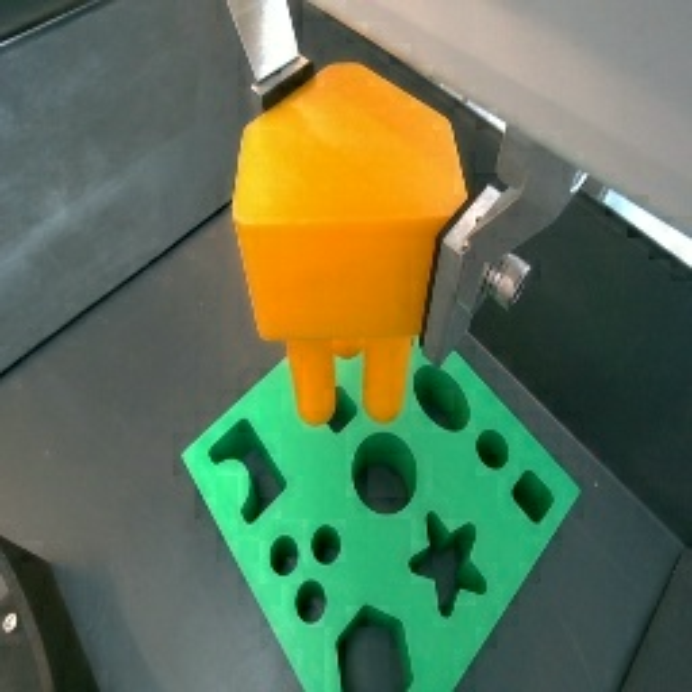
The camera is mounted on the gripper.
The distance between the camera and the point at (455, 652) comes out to 283mm.
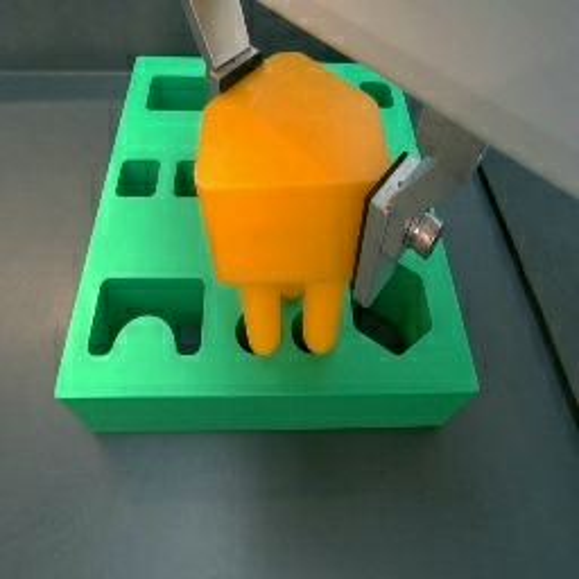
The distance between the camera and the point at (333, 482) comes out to 217mm.
